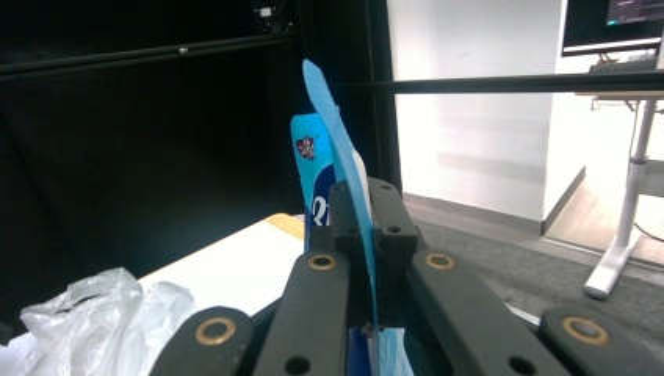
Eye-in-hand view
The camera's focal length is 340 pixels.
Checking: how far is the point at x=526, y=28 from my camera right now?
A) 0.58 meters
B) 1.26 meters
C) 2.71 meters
B)

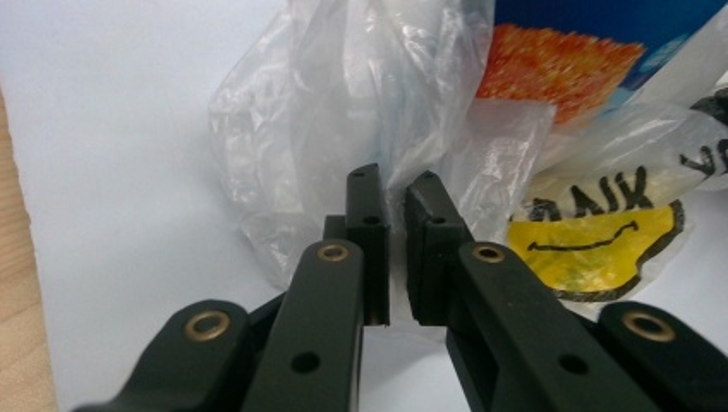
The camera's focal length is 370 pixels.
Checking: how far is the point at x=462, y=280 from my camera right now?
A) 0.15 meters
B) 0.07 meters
B)

